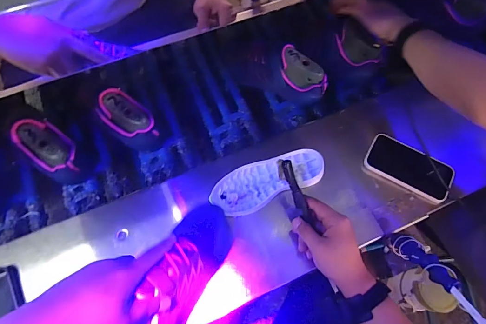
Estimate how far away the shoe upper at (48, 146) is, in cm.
54.0
